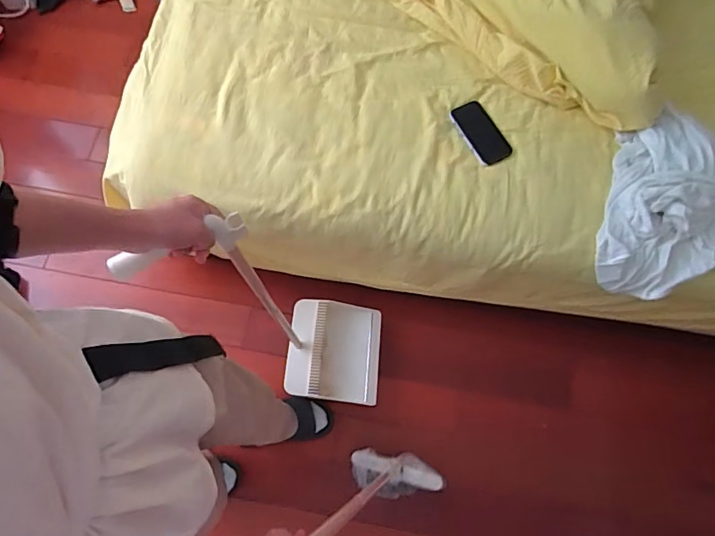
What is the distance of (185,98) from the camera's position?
101.3 cm

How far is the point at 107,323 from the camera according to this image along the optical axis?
1.484 feet

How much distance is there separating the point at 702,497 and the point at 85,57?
90.32 inches

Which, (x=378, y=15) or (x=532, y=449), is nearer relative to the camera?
(x=378, y=15)

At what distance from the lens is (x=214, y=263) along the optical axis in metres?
1.350

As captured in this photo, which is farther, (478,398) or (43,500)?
(478,398)

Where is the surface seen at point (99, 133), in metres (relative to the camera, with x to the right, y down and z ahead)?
(-0.866, -0.452, 1.593)

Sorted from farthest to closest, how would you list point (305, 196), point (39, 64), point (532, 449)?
point (39, 64)
point (532, 449)
point (305, 196)

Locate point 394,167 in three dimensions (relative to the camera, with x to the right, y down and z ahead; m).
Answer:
(0.076, -0.209, 0.989)

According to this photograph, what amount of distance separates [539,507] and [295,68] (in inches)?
49.02

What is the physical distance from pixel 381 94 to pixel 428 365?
700 millimetres

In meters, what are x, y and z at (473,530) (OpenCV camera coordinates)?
(0.295, 0.668, 1.207)

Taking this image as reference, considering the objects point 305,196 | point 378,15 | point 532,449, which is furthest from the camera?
point 532,449

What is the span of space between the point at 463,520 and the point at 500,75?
3.582 ft

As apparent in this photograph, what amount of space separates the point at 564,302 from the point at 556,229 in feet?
0.916

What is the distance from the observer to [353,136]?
1.019 meters

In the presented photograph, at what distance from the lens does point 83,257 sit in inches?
47.65

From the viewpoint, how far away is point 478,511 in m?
1.226

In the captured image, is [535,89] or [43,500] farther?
[535,89]

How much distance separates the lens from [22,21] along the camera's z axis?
1.561 m

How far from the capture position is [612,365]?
129.9cm

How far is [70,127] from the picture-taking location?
1576mm

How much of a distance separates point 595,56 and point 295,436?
1121 millimetres
